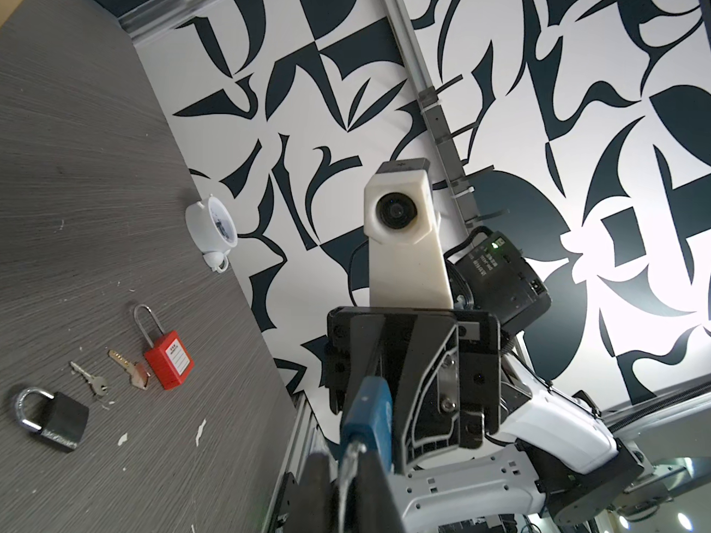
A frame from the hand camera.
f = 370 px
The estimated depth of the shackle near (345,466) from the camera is 9 cm.
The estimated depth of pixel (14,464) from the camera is 22 cm.
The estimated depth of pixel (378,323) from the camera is 20 cm.
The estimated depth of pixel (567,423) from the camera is 37 cm.
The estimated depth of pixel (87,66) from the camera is 45 cm.
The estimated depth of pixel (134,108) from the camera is 53 cm.
